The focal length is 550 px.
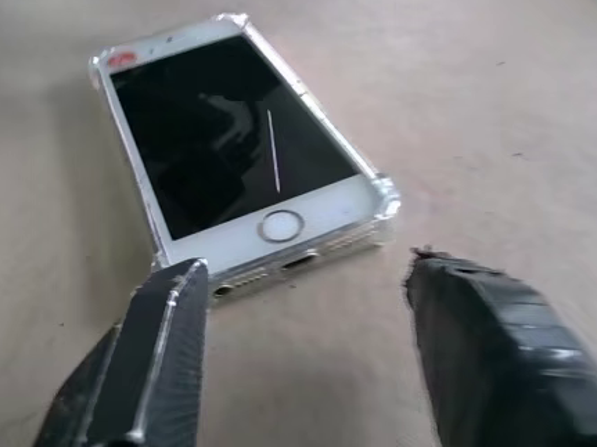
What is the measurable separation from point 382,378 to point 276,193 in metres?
0.052

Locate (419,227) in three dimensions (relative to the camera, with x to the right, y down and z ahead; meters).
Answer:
(0.030, 0.001, 0.138)

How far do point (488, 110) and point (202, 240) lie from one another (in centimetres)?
9.7

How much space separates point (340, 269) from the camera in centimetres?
13.3

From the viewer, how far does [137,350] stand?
0.067 meters

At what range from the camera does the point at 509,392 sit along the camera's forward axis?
0.066 m

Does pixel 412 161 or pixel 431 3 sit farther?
pixel 431 3

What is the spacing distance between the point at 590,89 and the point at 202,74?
0.120 meters

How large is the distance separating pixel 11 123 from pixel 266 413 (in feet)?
0.453

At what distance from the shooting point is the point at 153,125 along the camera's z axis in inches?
6.25

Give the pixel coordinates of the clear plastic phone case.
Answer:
(381,201)

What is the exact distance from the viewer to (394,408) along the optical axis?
0.104 metres

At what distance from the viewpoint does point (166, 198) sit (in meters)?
0.138

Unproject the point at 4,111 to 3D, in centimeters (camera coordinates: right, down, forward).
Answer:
(-10.3, -4.0, 18.5)

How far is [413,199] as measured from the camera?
0.145 m

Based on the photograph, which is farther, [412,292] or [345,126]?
[345,126]

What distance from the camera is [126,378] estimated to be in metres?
0.064

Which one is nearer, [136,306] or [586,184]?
[136,306]
